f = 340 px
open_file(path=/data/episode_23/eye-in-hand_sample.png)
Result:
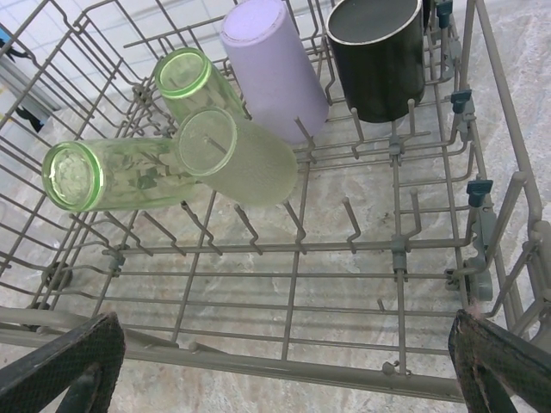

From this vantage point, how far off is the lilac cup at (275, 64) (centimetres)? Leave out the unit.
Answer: 28.7
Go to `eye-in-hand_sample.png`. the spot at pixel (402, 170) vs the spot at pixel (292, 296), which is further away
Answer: spot at pixel (402, 170)
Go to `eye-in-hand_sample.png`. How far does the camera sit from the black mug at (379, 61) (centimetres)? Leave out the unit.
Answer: 27.7
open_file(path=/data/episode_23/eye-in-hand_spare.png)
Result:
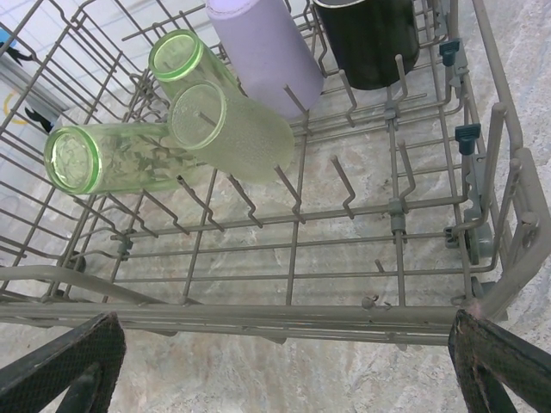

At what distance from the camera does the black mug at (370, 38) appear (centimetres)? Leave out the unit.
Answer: 28.6
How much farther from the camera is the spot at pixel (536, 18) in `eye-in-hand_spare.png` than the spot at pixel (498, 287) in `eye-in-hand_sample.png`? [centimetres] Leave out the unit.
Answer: 9.1
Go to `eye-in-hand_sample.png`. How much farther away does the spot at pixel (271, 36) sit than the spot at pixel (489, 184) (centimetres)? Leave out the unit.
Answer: 8.3
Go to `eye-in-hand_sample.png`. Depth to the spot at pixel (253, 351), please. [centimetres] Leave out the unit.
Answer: 30.6
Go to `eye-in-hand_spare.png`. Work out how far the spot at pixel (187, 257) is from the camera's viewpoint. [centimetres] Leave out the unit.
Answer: 38.7
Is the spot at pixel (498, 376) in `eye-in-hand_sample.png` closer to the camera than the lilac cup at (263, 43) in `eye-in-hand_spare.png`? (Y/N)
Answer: Y
